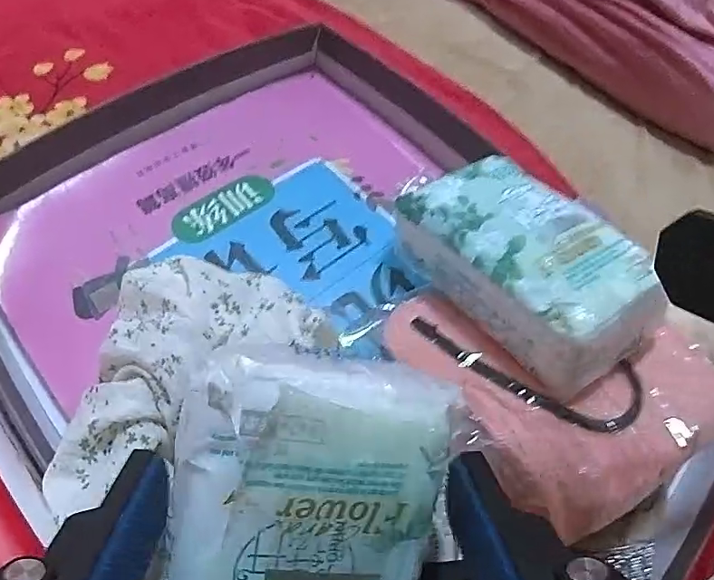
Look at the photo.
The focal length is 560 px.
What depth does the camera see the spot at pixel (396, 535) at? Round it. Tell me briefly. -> Close to 11 centimetres.
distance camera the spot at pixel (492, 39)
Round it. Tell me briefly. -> About 38 centimetres.
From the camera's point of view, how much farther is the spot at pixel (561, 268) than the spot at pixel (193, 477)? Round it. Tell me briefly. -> Just about 5 centimetres.
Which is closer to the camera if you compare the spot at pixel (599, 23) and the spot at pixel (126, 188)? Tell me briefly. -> The spot at pixel (126, 188), by the look of it.
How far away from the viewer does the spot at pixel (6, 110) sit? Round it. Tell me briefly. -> Looks like 26 centimetres.
